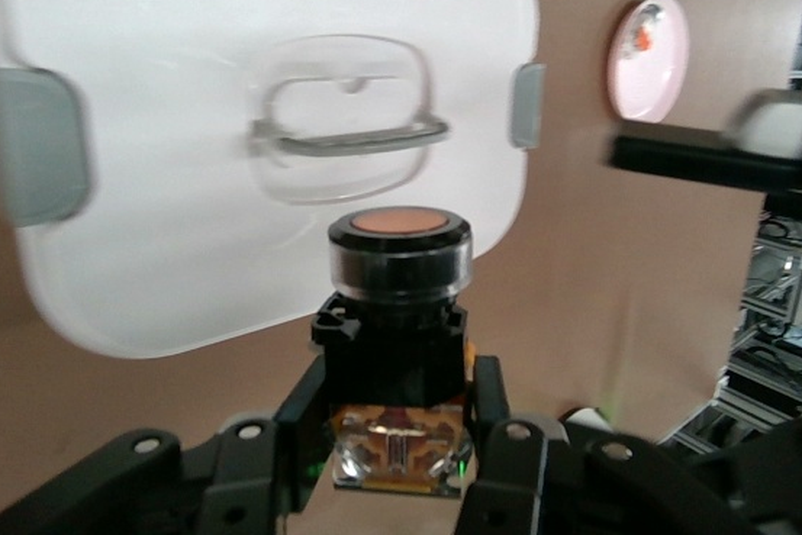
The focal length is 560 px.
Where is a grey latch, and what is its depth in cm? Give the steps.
Position in the image: (29, 108)
Edge pixels: (21, 68), (52, 220)
Size in pixels = sqrt((52 - 21)^2 + (220 - 68)^2) = 155 px
True size: about 6.3 cm
Depth = focal length * true size / size in pixels = 560 * 6.3 / 155 = 22.8 cm
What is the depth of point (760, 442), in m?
0.23
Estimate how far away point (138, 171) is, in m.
0.26
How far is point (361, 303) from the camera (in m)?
0.14
